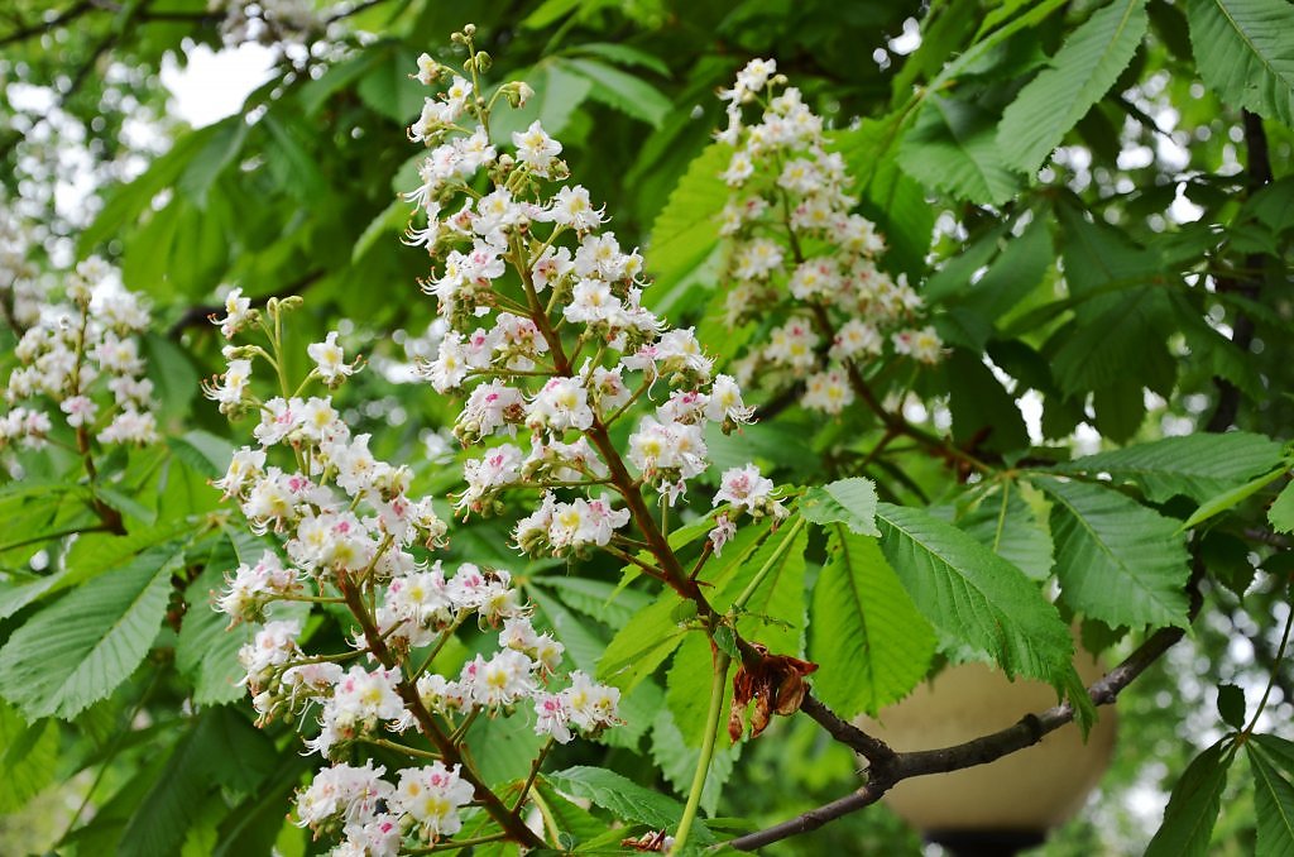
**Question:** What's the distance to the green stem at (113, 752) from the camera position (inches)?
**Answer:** 38.2 inches.

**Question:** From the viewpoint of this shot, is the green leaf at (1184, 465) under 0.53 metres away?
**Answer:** No.

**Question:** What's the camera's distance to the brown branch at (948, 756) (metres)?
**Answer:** 0.727 metres.

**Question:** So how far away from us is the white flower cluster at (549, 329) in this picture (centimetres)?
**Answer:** 66.5 centimetres.

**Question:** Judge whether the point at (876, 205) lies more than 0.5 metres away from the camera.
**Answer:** Yes.

